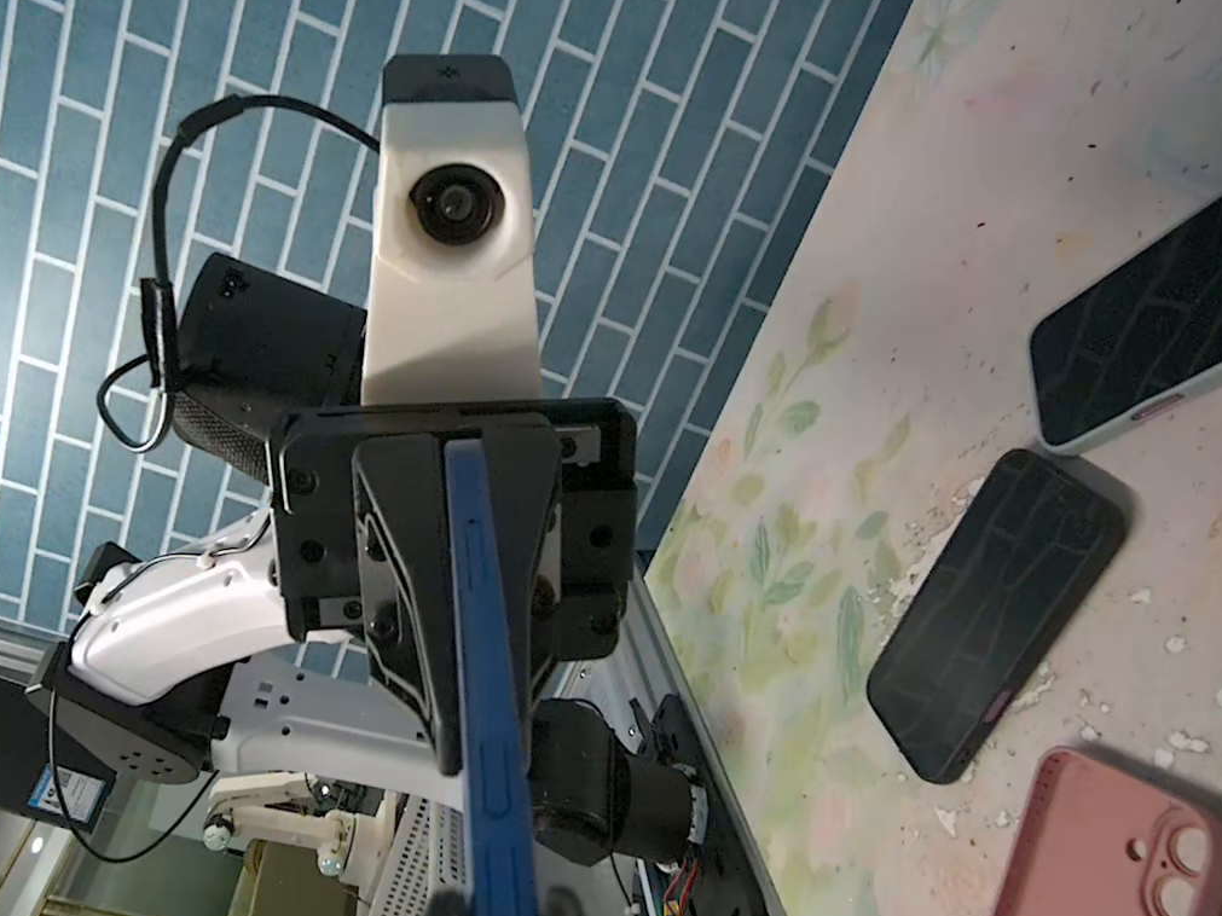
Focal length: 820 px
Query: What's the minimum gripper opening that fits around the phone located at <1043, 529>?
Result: around 70 millimeters
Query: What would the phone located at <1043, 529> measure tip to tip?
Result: around 151 millimeters
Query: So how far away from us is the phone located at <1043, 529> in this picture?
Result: around 375 millimeters
